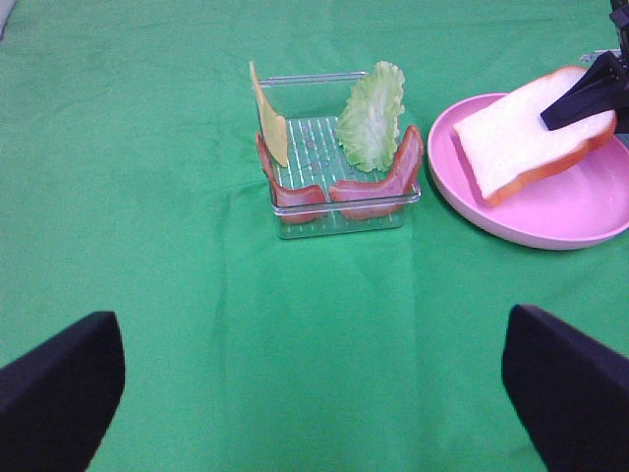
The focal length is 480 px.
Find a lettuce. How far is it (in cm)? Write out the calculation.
Location: (368, 132)
Edge pixels: (360, 169), (380, 61)
Apparent span = sqrt((380 - 360)**2 + (169 - 61)**2) = 110 px
Actual span ~ 11.0 cm
Depth = focal length * actual span / apparent span = 480 * 11.0 / 110 = 48.0 cm
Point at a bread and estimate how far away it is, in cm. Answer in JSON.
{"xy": [509, 147], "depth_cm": 46.7}
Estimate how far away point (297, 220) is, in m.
0.44
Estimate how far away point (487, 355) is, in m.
0.39
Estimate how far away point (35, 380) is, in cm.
8.5
